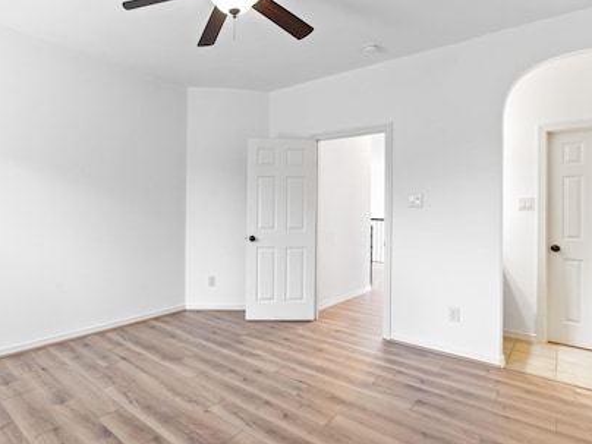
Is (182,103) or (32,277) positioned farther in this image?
(182,103)

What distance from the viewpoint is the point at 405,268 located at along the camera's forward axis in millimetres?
3607

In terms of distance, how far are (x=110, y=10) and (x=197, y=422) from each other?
2.87 m

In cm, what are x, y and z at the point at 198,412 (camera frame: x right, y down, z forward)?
(-61, 116, 212)

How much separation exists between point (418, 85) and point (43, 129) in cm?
341

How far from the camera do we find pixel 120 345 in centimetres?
302

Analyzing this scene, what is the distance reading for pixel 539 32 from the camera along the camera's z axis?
3061 millimetres

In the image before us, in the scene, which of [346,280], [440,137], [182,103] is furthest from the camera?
[346,280]

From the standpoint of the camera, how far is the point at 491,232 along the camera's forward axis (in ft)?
10.6

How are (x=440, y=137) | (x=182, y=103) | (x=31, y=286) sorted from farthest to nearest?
(x=182, y=103), (x=440, y=137), (x=31, y=286)

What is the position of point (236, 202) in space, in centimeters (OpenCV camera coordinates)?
(-77, -23, 434)

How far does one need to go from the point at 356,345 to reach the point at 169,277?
2.14 meters

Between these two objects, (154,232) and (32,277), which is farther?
(154,232)

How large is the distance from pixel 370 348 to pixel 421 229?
3.86 ft

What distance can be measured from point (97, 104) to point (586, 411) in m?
4.42

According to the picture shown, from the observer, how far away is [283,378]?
8.74ft

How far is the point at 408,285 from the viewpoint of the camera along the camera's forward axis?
3611 millimetres

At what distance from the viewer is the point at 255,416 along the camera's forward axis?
7.02 ft

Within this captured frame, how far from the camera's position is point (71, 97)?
2999mm

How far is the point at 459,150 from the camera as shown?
11.1 feet

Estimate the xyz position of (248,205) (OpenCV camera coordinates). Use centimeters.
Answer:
(-59, -19, 411)

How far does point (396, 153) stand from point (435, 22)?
1106 millimetres

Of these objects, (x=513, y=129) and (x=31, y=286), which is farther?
(x=513, y=129)
